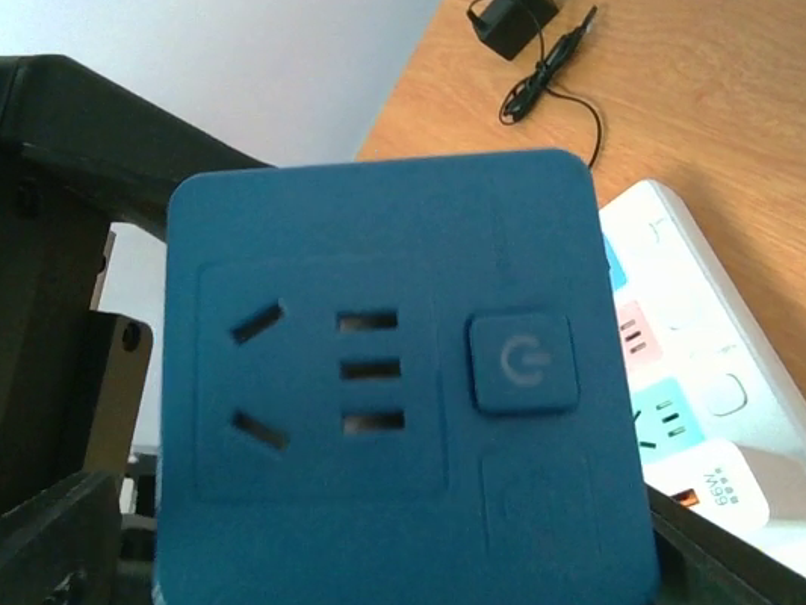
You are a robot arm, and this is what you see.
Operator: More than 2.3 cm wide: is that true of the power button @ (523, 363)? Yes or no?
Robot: No.
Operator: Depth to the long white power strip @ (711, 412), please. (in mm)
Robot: It's about 241 mm away.
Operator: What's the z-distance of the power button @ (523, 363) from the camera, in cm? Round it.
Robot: I'd estimate 7 cm.
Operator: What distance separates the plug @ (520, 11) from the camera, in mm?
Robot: The plug @ (520, 11) sits about 415 mm away.
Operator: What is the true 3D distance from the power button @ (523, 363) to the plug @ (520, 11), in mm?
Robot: 413 mm or so.
